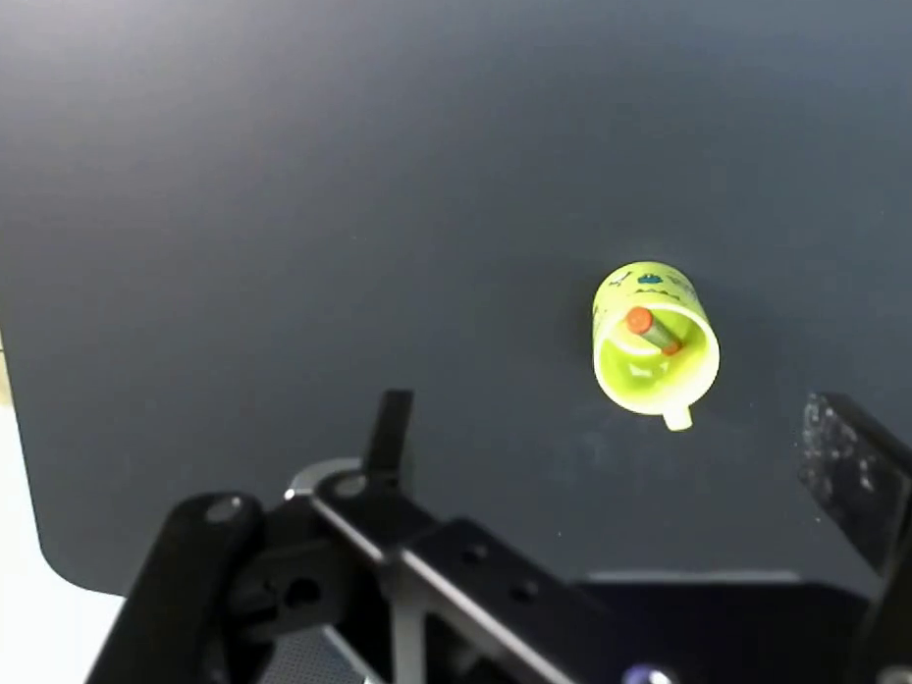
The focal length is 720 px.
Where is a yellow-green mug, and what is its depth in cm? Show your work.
Location: (657, 378)
Edge pixels: (622, 407), (683, 276)
Apparent size = √((683 - 622)² + (407 - 276)²) = 145 px
Real size ≈ 11.1 cm
Depth = focal length × real size / apparent size = 720 × 11.1 / 145 = 55.1 cm
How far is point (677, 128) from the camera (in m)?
0.533
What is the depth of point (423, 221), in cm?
58.6
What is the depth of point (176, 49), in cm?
55.2
